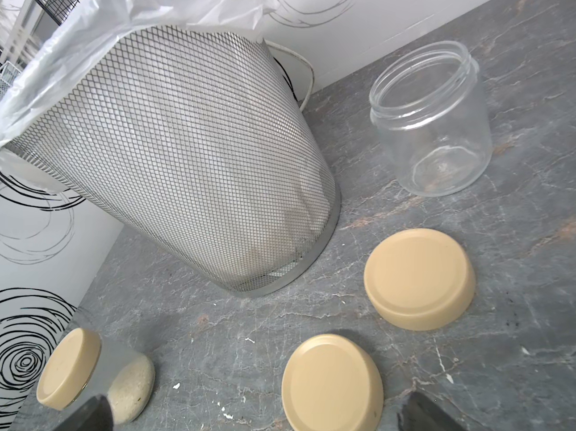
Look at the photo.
After rotating this photo by 360 degrees, is the jar at (429, 108) to the right or left of the tan lid at (331, 381)?
=> right
Which way should the wrist shift in the image, left or right, to go from hovering above the jar at (429, 108) to hovering above the tan lid at (331, 381)?
=> left
